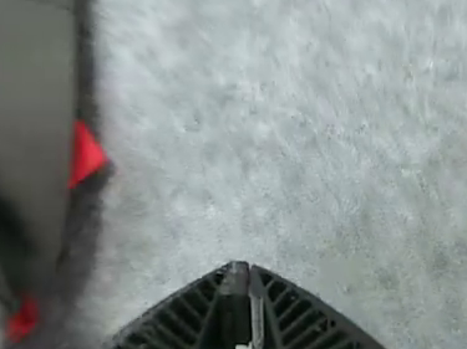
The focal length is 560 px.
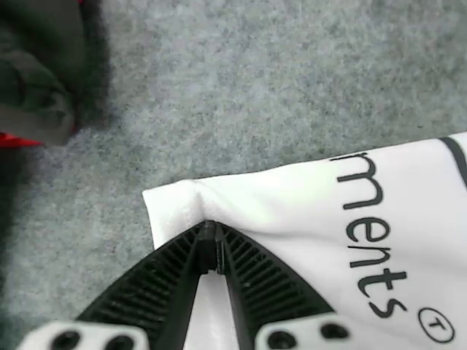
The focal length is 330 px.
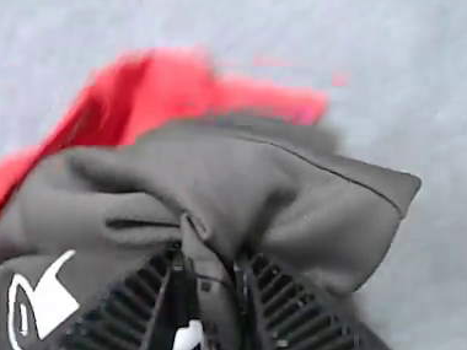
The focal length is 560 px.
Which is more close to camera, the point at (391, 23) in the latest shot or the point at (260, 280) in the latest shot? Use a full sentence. Of the point at (391, 23) in the latest shot and the point at (260, 280) in the latest shot, the lower depth value goes to the point at (260, 280) in the latest shot.
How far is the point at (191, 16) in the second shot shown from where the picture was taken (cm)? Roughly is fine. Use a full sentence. The depth at the point at (191, 16) in the second shot shown is 12 centimetres.
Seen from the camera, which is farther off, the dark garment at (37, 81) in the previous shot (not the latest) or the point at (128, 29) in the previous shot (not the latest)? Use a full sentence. Measured from the camera, the farther of the dark garment at (37, 81) in the previous shot (not the latest) and the point at (128, 29) in the previous shot (not the latest) is the point at (128, 29) in the previous shot (not the latest).
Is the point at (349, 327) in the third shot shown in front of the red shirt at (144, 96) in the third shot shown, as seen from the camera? Yes
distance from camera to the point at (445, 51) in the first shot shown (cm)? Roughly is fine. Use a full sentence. Relative to the camera, the point at (445, 51) in the first shot shown sits at a depth of 17 centimetres.
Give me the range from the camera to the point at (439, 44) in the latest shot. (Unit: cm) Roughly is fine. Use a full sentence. From the look of it, the point at (439, 44) in the latest shot is 34 centimetres from the camera.
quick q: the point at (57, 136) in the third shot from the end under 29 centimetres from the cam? Yes
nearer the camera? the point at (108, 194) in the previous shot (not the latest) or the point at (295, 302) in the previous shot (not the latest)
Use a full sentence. Looking at the point at (108, 194) in the previous shot (not the latest) and the point at (295, 302) in the previous shot (not the latest), what sits nearer the lens is the point at (295, 302) in the previous shot (not the latest).
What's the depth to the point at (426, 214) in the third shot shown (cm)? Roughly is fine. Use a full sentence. The distance from the camera to the point at (426, 214) in the third shot shown is 31 centimetres.
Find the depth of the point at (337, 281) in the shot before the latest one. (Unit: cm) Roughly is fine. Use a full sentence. Measured from the camera, the point at (337, 281) in the shot before the latest one is 11 centimetres away.
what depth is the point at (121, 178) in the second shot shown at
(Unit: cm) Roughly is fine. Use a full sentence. The point at (121, 178) in the second shot shown has a depth from the camera of 13 centimetres.
